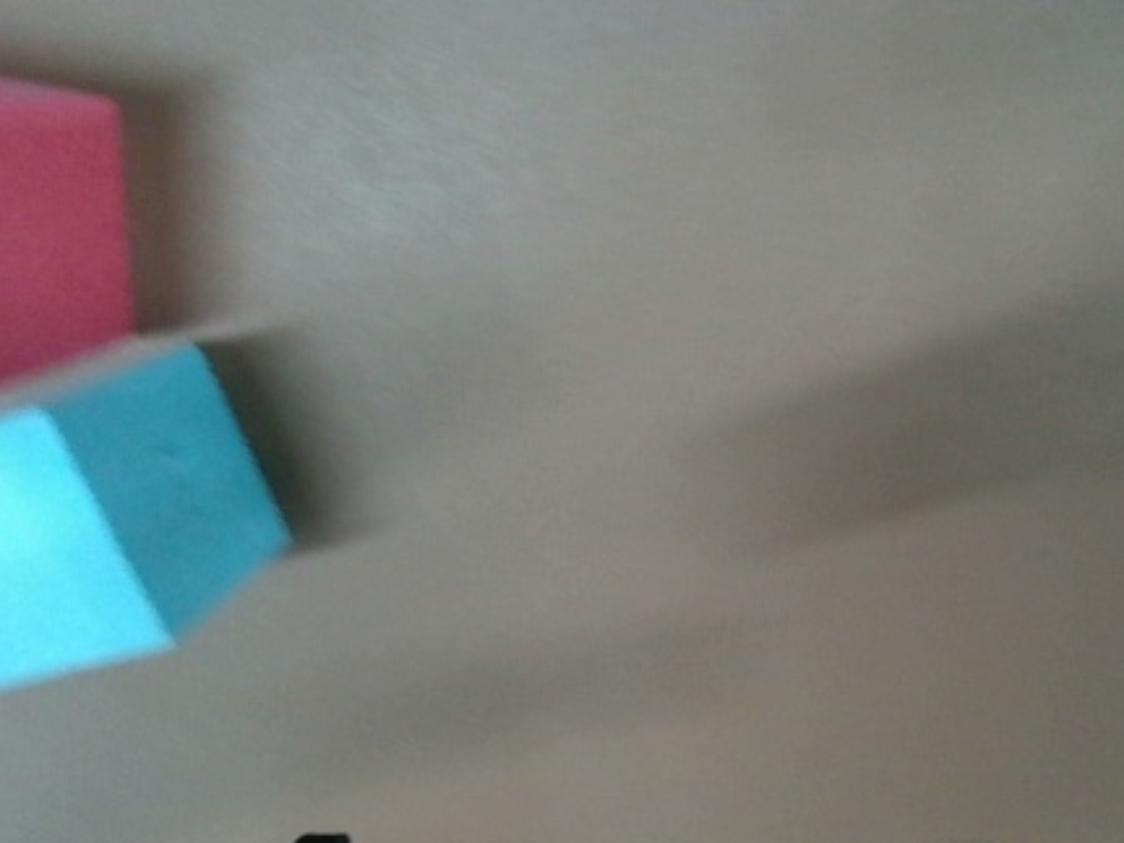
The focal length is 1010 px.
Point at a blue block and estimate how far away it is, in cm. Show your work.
Pixel: (61, 536)
Edges: (32, 408), (118, 660)
Apparent size = √((118 − 32)² + (660 − 408)²) = 266 px
Actual size ≈ 6.0 cm
Distance from the camera = focal length × actual size / apparent size = 1010 × 6.0 / 266 = 22.8 cm
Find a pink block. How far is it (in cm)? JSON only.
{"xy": [3, 283], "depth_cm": 21.5}
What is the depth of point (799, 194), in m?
0.236
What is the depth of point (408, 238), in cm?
24.7
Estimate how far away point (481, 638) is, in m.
0.291
